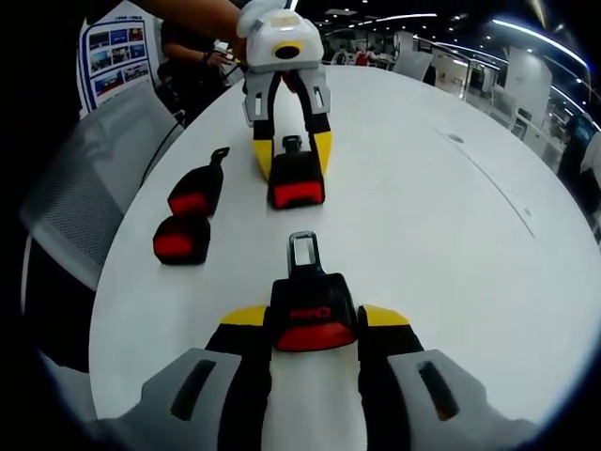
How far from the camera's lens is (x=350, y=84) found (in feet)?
2.114

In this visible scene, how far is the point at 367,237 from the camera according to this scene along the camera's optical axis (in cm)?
17.3

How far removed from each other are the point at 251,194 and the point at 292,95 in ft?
1.562

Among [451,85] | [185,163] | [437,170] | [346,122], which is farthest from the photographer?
[451,85]

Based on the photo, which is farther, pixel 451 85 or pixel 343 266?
pixel 451 85

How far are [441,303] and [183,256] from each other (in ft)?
0.735

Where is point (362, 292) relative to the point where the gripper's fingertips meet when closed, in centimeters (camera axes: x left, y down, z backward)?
(-3.9, -0.7, -1.4)

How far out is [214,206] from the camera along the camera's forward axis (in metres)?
0.202

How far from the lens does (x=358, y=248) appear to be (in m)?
0.166

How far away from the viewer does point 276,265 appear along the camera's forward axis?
16.1 centimetres

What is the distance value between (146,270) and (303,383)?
0.192 meters

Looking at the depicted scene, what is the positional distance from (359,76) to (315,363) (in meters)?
1.143

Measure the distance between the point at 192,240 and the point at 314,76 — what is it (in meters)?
0.215

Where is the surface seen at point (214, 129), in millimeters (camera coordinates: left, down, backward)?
(216, -214, -395)

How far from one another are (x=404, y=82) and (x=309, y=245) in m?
1.120

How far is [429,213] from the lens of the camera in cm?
18.5

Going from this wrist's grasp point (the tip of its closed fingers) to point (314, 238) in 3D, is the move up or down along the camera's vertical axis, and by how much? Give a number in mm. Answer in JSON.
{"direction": "up", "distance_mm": 47}

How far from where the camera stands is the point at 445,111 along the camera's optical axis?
45.7 cm

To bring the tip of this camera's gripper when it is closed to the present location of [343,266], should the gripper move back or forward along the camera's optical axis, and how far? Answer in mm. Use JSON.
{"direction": "forward", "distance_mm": 31}

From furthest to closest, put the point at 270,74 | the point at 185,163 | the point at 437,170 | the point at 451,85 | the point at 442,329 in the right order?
the point at 451,85
the point at 185,163
the point at 437,170
the point at 270,74
the point at 442,329

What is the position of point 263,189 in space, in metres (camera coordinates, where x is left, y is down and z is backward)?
(0.050, -0.036, -0.226)

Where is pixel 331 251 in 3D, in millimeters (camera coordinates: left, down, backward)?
(-21, 26, -166)

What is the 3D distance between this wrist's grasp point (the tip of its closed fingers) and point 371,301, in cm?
4.5

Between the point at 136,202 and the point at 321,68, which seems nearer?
the point at 321,68

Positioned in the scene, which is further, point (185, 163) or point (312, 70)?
point (185, 163)

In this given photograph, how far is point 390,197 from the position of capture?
204 millimetres

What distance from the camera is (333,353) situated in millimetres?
111
